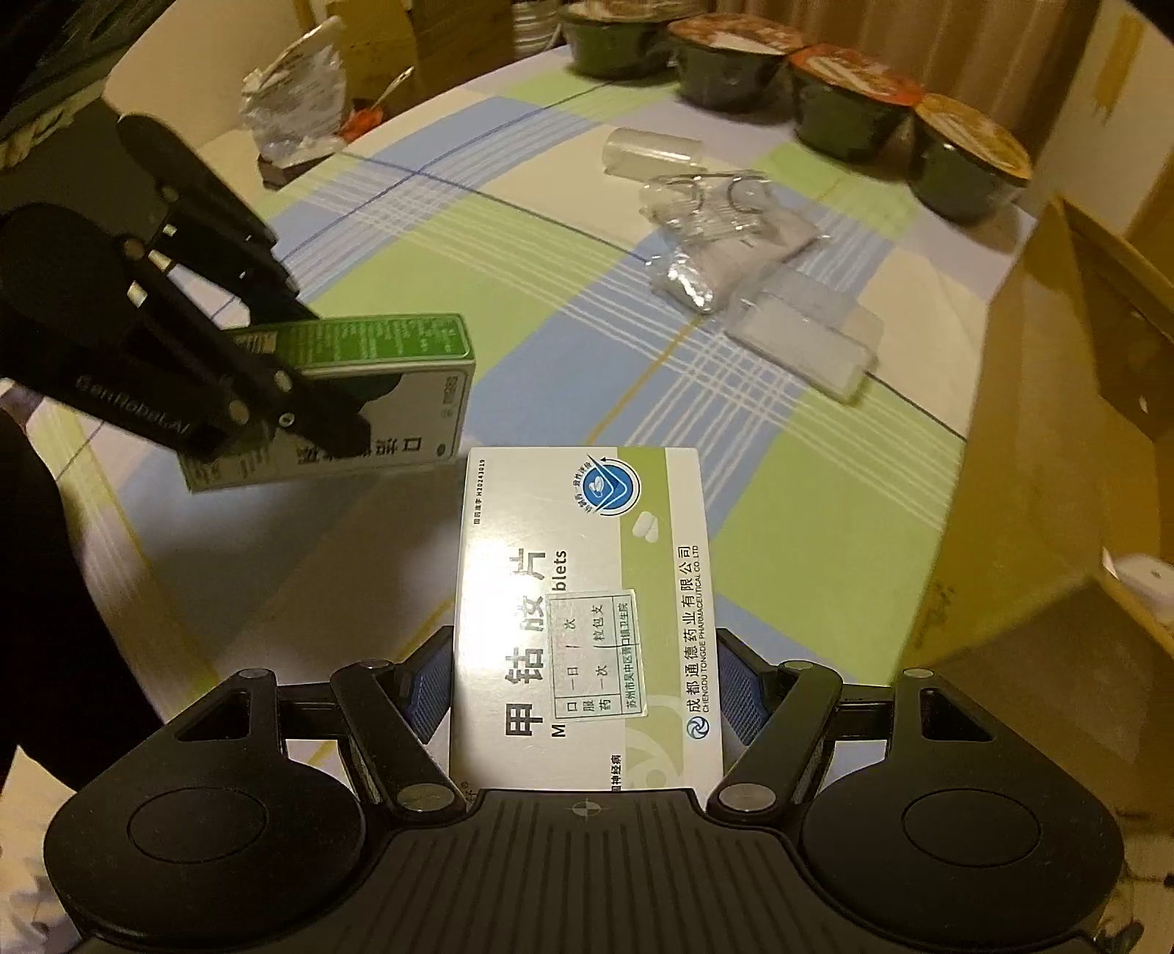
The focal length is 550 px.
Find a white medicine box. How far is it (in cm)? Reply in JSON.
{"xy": [580, 610], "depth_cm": 12.9}
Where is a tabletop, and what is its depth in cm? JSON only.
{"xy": [514, 279], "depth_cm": 32.0}
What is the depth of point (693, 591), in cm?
13.2
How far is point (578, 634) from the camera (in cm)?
12.7
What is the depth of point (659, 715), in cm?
11.9
